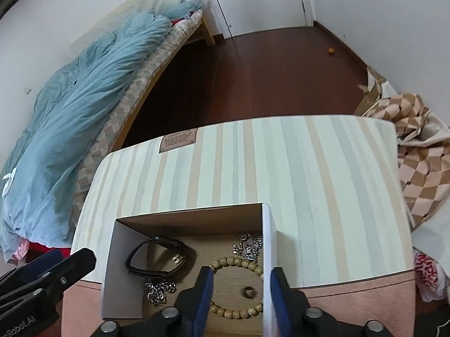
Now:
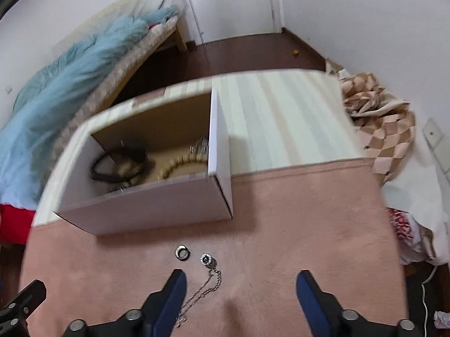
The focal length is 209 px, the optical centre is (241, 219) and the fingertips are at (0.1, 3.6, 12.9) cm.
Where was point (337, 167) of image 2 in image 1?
[382, 285]
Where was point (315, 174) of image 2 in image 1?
[360, 292]
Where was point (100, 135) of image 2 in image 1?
[129, 223]
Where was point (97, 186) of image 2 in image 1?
[135, 278]
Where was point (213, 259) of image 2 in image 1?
out of view
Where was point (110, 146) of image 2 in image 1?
[144, 232]
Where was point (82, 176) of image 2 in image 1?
[119, 273]
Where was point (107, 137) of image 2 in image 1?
[140, 223]
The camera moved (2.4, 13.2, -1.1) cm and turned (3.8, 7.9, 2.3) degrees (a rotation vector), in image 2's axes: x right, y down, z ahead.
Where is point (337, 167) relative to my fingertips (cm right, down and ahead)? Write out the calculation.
In image 1: (382, 285)
Lens distortion: too large to triangulate
Estimated depth: about 20.3 cm
Right of the camera: about 10.3 cm
Down from the camera: about -5.6 cm
Offset = (right, down, depth) - fingertips = (10.3, -5.6, 20.3) - (0.1, 3.6, 12.9) = (10.2, -9.2, 7.4) cm
Would the fingertips close on that exact spot? no
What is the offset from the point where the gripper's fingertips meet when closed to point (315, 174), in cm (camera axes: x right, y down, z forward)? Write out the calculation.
In image 1: (360, 292)
Lens distortion: too large to triangulate
Estimated depth: about 20.3 cm
Right of the camera: about 7.7 cm
Down from the camera: about -4.7 cm
Offset = (right, down, depth) - fingertips = (7.7, -4.7, 20.3) - (0.1, 3.6, 12.9) = (7.6, -8.3, 7.4) cm
Would the fingertips close on that exact spot? no
